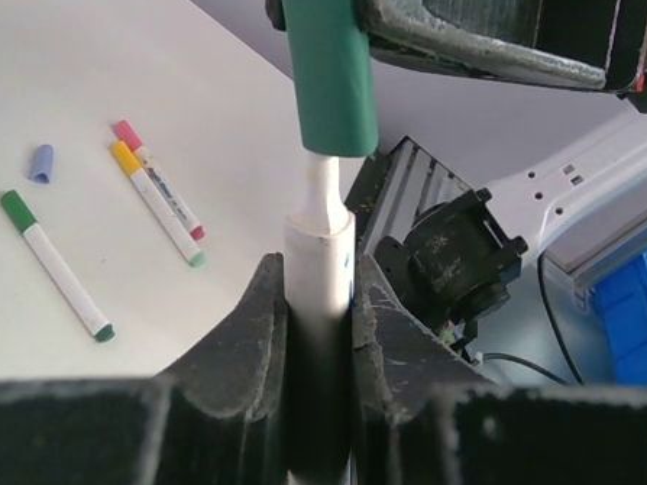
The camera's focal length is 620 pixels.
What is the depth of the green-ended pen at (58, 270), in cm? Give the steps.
Real size ≈ 12.5 cm
Edges: (4, 192), (108, 341)
Size in the image = √((108 − 4)² + (341 − 192)²) = 182 px
Depth = focal length × real size ÷ size in the image = 620 × 12.5 ÷ 182 = 42.6 cm
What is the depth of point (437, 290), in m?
0.473
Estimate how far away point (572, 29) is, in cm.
14.0
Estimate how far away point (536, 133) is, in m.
0.775
